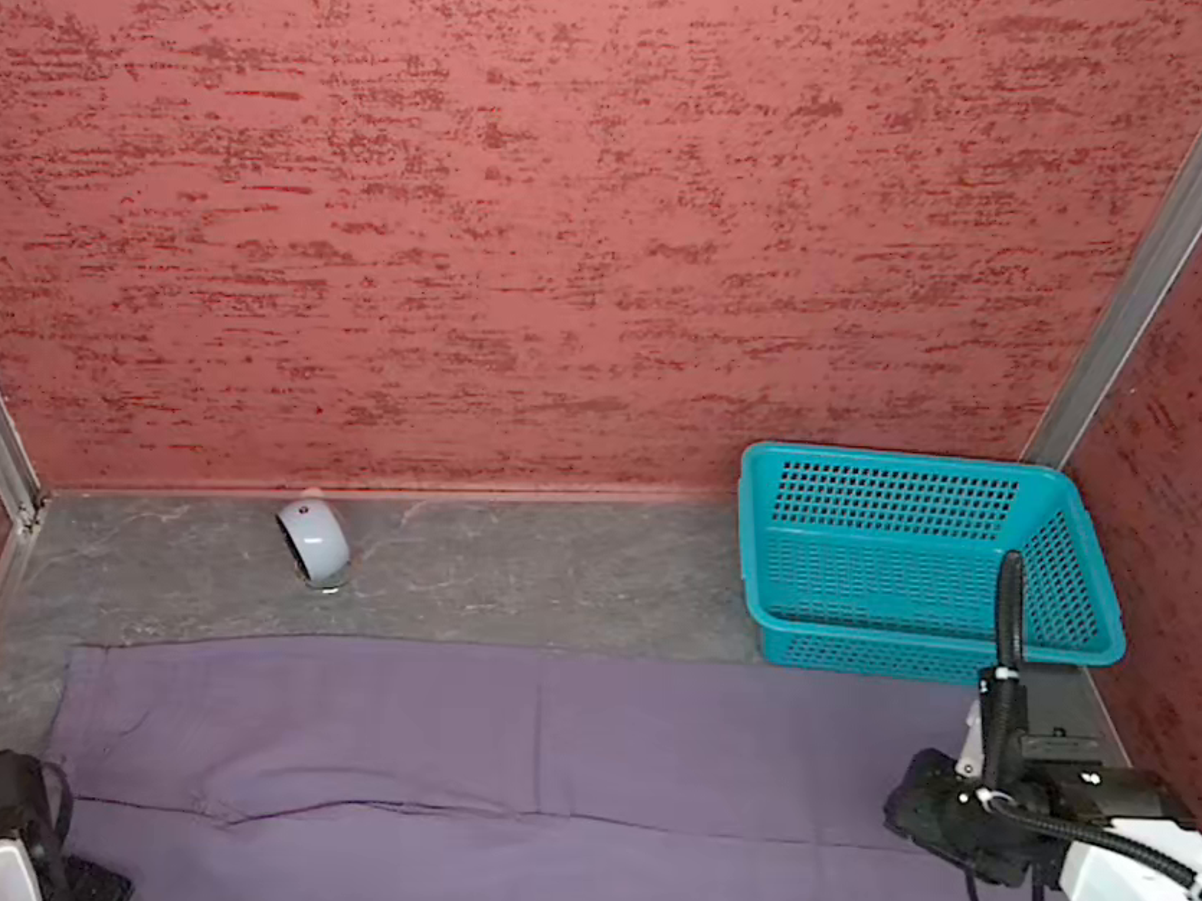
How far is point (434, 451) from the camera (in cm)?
122.4
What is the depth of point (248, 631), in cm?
111.1
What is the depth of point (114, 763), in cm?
99.1
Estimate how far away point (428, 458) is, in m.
1.232
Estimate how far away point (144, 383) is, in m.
1.148
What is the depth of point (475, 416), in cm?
117.7
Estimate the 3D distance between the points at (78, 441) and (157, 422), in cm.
10.2
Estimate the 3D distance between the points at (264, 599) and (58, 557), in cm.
25.1
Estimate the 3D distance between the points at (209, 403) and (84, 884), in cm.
56.6
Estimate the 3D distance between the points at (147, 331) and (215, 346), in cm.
7.0
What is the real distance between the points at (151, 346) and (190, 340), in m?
0.045
